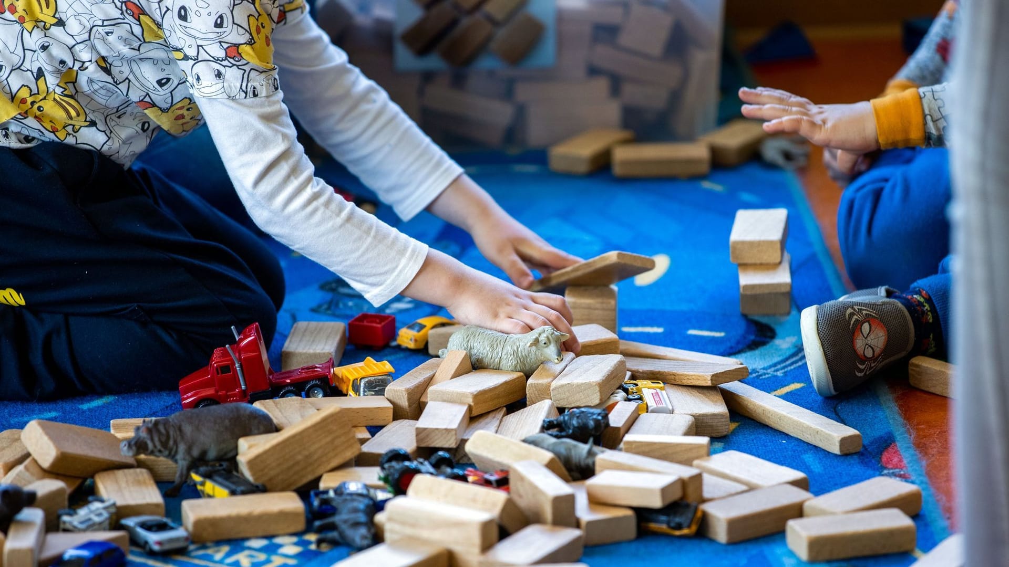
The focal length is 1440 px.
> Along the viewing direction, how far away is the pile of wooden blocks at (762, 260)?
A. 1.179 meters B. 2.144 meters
A
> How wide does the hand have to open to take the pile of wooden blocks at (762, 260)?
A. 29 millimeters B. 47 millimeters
B
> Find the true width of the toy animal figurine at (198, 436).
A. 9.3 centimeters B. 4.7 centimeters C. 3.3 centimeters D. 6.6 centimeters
C
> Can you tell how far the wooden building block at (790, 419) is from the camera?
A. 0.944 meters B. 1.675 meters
A
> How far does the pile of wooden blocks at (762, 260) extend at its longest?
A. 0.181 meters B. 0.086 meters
B
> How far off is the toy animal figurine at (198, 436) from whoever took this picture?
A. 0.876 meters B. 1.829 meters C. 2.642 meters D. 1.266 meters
A
